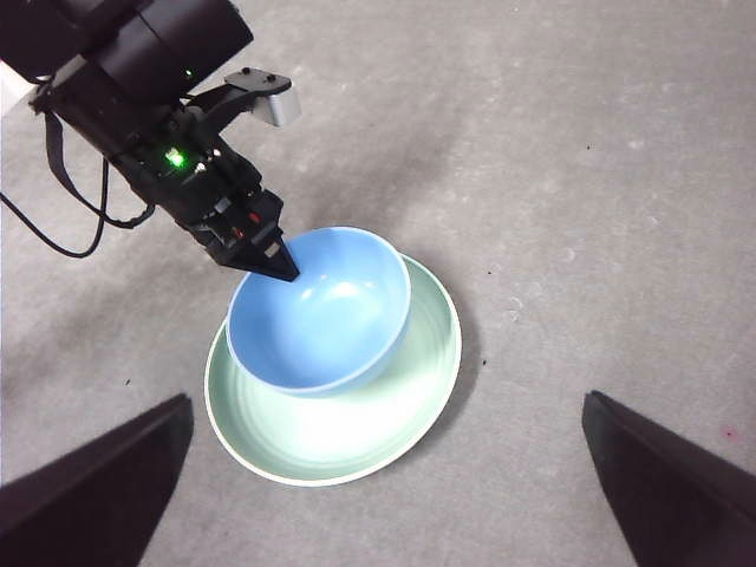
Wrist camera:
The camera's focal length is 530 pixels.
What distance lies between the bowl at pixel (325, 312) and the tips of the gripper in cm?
Straight-line range from the fingertips to the bowl: 30 cm.
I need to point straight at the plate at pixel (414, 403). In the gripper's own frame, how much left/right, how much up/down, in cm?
Aligning the claw with the plate at pixel (414, 403) in the gripper frame takes 2 cm right and 15 cm down.
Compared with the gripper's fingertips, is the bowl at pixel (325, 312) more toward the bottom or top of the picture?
The bowl at pixel (325, 312) is closer to the top edge than the gripper's fingertips.
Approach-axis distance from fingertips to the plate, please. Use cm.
The forward offset of the plate from the gripper's fingertips along the gripper's axis is 23 cm.
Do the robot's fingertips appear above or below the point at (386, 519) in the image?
The robot's fingertips appear above the point at (386, 519) in the image.
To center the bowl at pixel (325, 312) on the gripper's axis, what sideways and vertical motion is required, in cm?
To center the bowl at pixel (325, 312) on the tool axis, the gripper moves 5 cm left and 10 cm down.
